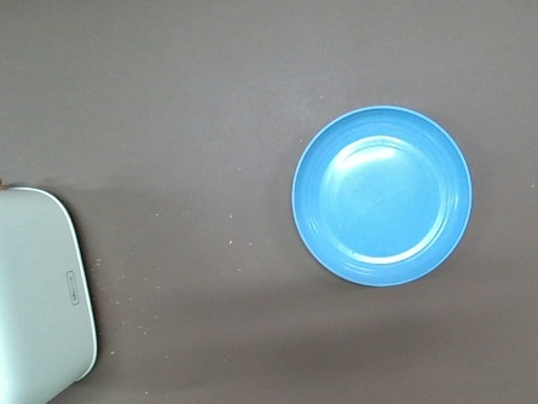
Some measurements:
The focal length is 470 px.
[INFO] the blue plate at 383,192 real width: 0.198 m.
[INFO] depth of the toaster at 15,319: 0.413 m.
